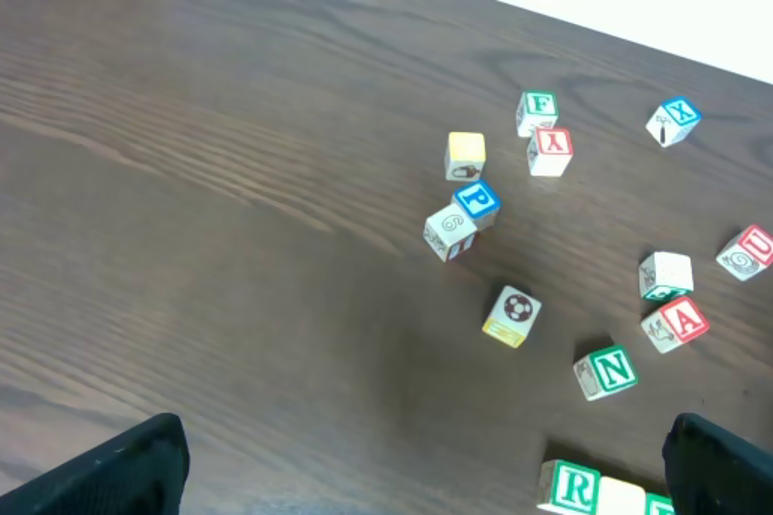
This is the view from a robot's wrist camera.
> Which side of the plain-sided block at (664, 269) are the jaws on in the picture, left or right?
left
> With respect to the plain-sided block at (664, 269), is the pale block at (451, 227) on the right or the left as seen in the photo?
left
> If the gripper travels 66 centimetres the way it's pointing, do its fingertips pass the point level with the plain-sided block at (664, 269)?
yes
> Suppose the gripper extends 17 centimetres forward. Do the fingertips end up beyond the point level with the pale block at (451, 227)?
no
